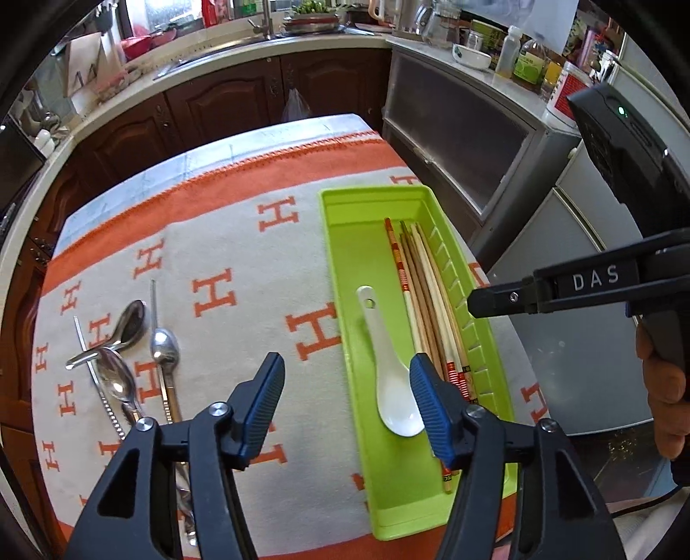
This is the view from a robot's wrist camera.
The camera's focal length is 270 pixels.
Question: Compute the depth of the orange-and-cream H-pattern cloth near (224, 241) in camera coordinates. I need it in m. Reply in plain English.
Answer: Depth: 0.273 m.

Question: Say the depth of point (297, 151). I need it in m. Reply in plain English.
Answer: Depth: 0.350 m.

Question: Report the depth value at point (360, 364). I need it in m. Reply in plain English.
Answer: The camera is 0.216 m from point (360, 364).

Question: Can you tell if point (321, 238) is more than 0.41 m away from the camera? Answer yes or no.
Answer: No.

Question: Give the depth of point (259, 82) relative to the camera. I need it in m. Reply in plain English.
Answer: Its depth is about 0.597 m.

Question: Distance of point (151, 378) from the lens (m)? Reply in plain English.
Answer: 0.199 m.

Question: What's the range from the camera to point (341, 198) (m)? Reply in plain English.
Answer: 0.255 m, roughly.

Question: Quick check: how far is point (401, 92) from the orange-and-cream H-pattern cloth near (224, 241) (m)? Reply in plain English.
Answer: 0.791 m or so.

